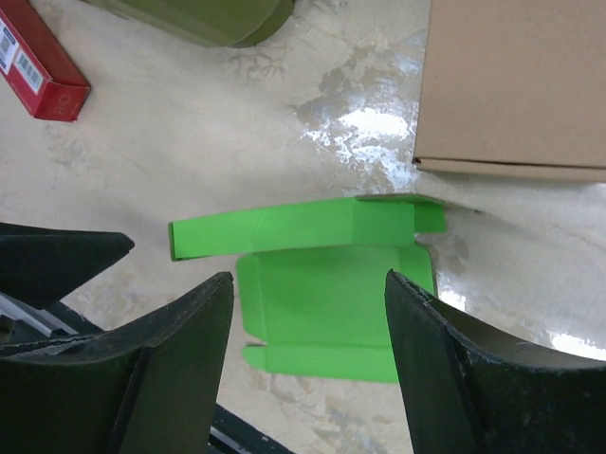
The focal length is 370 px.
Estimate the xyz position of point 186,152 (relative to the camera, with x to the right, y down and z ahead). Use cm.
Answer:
(-10.2, -6.6, 32.9)

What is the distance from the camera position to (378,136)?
25.1 centimetres

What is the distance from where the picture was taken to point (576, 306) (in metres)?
0.207

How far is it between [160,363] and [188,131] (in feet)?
0.922

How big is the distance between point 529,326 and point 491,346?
0.180 m

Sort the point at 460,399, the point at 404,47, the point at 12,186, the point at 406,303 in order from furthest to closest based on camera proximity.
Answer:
the point at 12,186, the point at 404,47, the point at 406,303, the point at 460,399

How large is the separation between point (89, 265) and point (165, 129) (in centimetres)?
15.7

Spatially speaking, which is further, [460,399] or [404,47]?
[404,47]

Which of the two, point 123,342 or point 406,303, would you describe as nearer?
point 123,342

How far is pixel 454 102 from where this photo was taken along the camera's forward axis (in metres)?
0.180

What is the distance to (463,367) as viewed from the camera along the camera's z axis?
0.070 metres

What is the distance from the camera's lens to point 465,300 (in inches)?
9.22

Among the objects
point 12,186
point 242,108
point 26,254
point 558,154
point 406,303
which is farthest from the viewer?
point 12,186

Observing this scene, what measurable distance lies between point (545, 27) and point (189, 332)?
189mm

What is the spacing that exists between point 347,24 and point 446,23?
93 millimetres

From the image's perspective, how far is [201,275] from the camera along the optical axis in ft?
1.094

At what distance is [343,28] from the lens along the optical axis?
256mm

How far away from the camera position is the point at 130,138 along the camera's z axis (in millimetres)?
359

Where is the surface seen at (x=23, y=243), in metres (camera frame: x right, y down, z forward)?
(-0.155, 0.009, 0.207)

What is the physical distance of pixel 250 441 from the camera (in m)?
0.324

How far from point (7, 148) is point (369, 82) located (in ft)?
1.494

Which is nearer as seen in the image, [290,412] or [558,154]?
[558,154]

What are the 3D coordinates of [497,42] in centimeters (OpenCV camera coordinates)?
(9.0, -8.5, 17.0)
